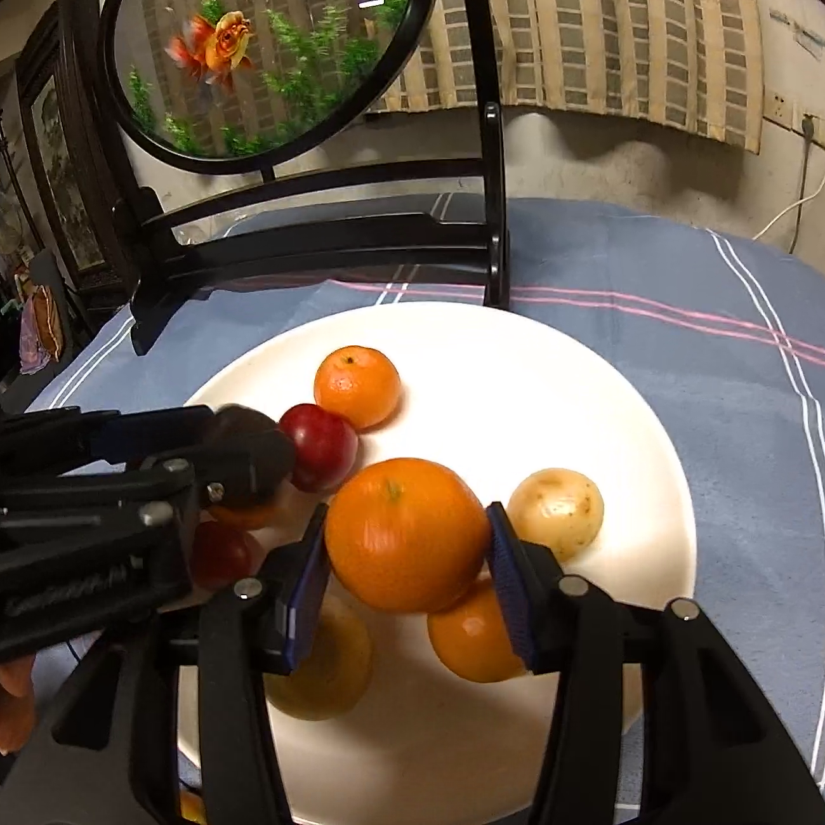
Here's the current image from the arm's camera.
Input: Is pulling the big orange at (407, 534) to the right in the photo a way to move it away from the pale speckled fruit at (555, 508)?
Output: No.
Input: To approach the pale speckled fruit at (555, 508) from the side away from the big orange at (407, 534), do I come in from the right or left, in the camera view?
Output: Right.
